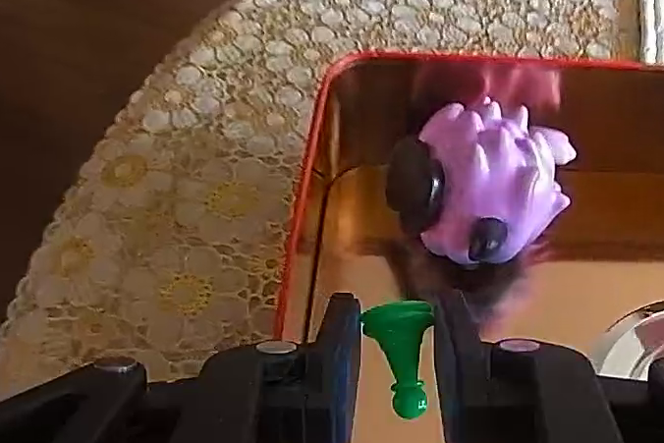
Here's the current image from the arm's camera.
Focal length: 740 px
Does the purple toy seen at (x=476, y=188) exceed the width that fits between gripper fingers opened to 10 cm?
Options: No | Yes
No

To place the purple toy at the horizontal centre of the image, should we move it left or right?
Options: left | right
left

